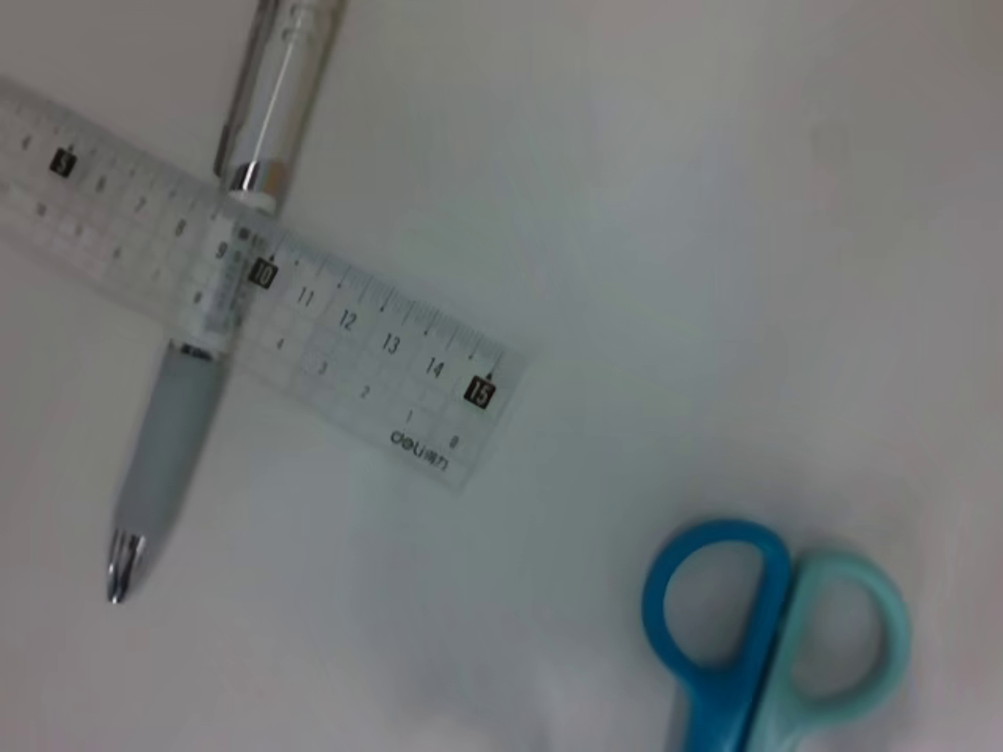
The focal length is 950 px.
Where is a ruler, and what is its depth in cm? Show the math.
Position in the image: (361, 351)
Opposite edges: (199, 344), (267, 219)
Apparent size = √((267 − 199)² + (344 − 219)²) = 142 px
Actual size ≈ 2.9 cm
Distance = focal length × actual size / apparent size = 950 × 2.9 / 142 = 19.4 cm
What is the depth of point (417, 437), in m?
0.19
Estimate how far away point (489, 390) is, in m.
0.19
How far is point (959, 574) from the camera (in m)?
0.19
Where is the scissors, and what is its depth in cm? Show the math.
Position in the image: (746, 704)
Opposite edges: (646, 635), (909, 635)
Apparent size = 909 − 646 = 263 px
Actual size ≈ 5.1 cm
Distance = focal length × actual size / apparent size = 950 × 5.1 / 263 = 18.4 cm
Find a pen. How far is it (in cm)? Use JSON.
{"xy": [290, 30], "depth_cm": 18.8}
